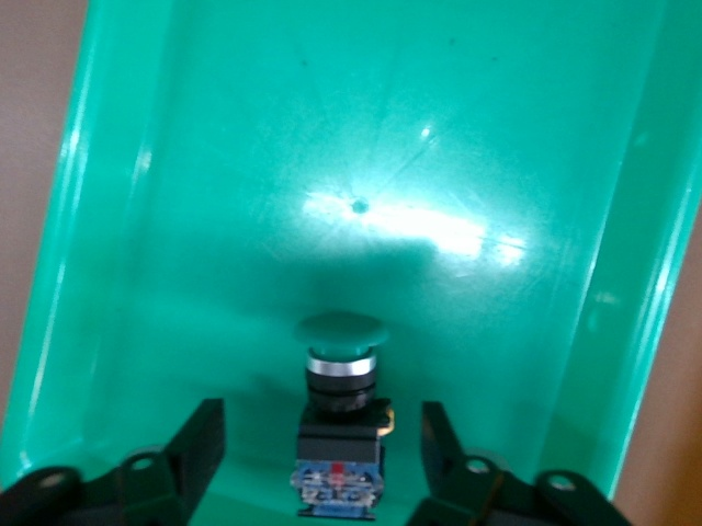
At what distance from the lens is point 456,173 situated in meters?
0.186

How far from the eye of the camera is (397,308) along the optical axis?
19.1 cm

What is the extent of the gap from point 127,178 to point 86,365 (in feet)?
0.296

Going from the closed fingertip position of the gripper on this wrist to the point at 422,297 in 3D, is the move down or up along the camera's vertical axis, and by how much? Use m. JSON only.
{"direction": "up", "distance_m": 0.045}

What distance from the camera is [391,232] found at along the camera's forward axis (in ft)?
0.622

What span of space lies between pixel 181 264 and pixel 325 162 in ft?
0.268

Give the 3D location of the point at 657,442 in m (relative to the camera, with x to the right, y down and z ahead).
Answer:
(0.134, 0.078, 0.185)

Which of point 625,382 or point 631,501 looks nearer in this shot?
point 625,382

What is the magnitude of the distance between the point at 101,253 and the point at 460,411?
0.582 ft

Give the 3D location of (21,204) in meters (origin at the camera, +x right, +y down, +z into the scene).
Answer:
(-0.160, -0.029, 0.202)

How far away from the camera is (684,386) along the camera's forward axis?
183mm

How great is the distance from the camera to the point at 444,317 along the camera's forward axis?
0.189 meters

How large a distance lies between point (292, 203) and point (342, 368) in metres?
0.077

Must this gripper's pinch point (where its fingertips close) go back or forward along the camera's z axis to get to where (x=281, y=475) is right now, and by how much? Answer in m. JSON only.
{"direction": "forward", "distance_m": 0.035}

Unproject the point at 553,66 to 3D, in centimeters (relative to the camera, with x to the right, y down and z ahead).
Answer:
(8.6, -8.6, 18.1)

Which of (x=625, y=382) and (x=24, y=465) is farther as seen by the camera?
(x=24, y=465)

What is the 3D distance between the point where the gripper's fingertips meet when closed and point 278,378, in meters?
0.041

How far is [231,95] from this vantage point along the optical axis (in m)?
0.192

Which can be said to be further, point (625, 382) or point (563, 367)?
point (563, 367)

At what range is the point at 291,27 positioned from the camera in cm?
18.9

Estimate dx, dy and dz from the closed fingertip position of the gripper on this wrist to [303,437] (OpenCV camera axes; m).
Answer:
(-0.009, 0.008, 0.001)

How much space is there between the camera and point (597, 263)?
18.3 centimetres

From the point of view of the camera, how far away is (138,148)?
19.4 cm

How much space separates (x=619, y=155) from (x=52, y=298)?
250 mm

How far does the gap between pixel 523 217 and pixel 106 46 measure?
0.625ft
